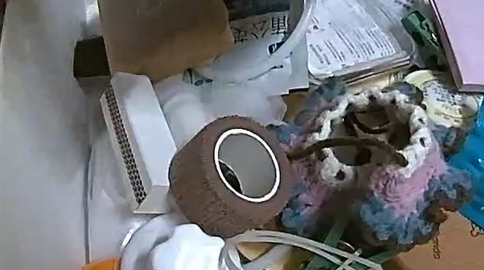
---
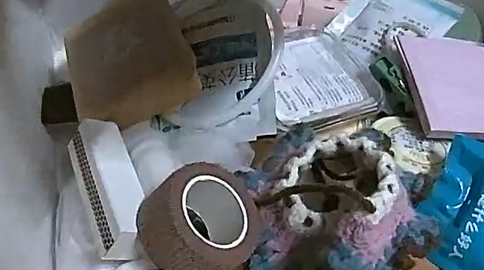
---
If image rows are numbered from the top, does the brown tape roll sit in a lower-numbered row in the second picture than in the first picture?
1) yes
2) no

2)

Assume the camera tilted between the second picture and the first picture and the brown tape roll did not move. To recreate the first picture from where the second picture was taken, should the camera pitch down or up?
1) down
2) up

1)

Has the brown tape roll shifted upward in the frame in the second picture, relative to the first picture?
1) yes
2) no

2)

